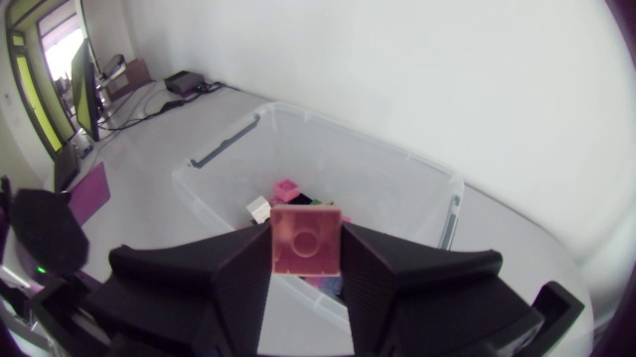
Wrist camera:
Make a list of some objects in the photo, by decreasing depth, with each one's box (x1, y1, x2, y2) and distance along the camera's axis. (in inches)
- brown cardboard box: [106, 59, 151, 102]; 57.9 in
- black box: [164, 70, 205, 94]; 30.9 in
- pink block: [273, 179, 300, 202]; 14.7 in
- white block: [246, 196, 271, 224]; 13.4 in
- clear plastic bin: [173, 103, 464, 330]; 10.9 in
- pink block: [270, 204, 342, 277]; 3.8 in

